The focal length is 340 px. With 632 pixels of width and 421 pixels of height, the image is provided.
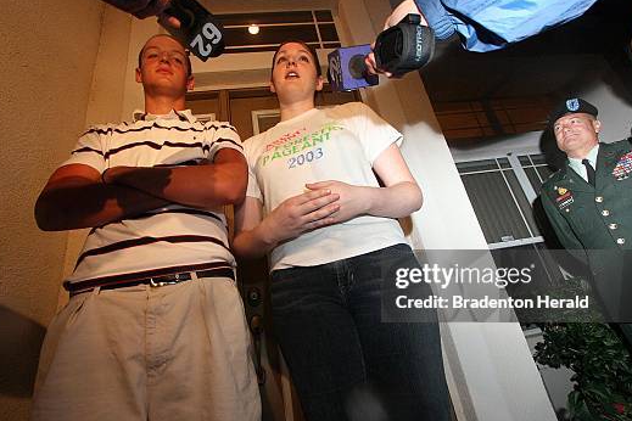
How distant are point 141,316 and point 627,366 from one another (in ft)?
6.32

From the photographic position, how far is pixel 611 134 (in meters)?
2.31

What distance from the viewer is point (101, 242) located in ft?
2.72

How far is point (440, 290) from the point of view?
133cm

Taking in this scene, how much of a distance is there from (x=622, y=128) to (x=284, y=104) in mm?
2390

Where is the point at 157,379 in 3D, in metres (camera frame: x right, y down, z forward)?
(-0.34, 0.36, 0.74)

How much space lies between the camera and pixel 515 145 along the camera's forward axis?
117 inches

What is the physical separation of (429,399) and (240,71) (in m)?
1.67

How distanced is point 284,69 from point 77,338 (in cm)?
104

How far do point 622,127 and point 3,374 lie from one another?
131 inches

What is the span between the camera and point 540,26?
2.38 ft

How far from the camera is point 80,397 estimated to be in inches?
26.5

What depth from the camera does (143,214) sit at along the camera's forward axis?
867 mm

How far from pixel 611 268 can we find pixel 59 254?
2255mm

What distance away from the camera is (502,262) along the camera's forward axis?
178 cm

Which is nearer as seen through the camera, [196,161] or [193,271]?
[193,271]

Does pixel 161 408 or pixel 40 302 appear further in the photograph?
pixel 40 302

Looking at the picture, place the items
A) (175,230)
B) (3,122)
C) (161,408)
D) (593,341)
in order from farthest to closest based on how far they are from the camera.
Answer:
(593,341)
(3,122)
(175,230)
(161,408)

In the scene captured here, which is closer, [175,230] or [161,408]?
[161,408]

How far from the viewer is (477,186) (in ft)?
9.75

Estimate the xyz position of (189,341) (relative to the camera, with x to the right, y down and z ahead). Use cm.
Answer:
(-28, 29, 76)

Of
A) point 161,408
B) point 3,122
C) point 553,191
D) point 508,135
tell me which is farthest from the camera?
point 508,135

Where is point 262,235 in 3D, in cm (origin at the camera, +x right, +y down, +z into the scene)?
(-15, 7, 95)
